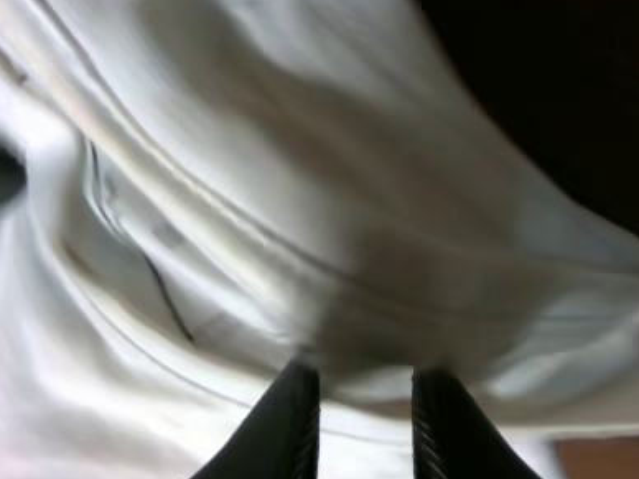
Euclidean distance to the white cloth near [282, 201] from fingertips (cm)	4
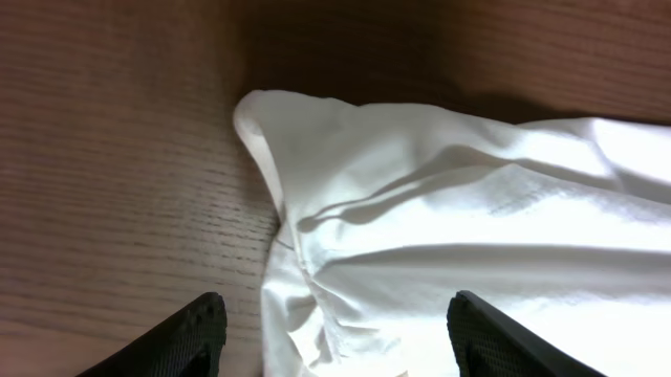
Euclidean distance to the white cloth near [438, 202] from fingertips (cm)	6
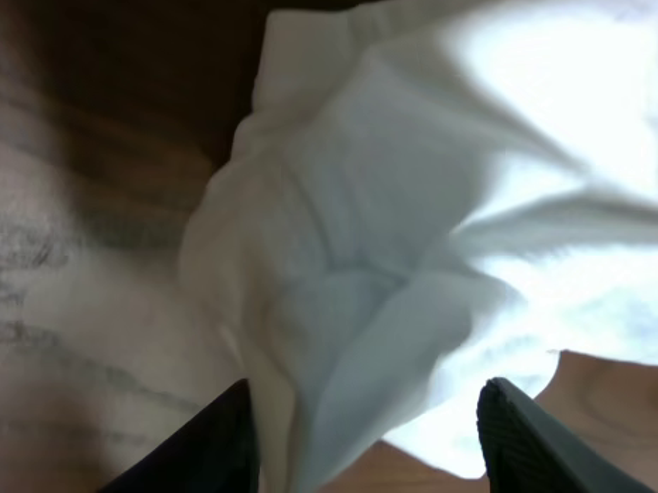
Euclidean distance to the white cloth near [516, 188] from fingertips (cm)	11
